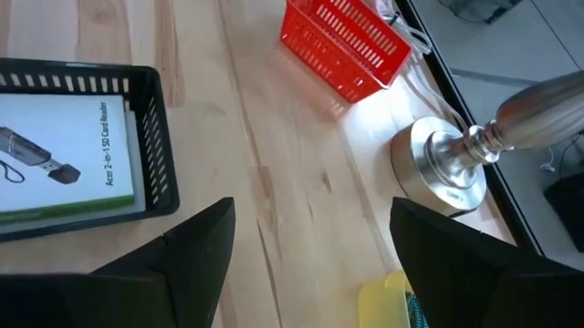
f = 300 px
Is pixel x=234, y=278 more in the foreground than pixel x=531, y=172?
Yes
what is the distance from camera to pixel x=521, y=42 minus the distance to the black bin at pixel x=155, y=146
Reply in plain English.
From the viewpoint, pixel x=521, y=42 is farther than the black bin at pixel x=155, y=146 by approximately 312.0cm.
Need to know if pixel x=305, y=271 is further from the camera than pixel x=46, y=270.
Yes
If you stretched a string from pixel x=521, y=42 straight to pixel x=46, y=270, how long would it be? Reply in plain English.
A string stretched from pixel x=521, y=42 to pixel x=46, y=270 would measure 443.0cm.
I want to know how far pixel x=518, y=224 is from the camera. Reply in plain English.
In this image, the depth of pixel x=518, y=224 is roughly 40.3cm.
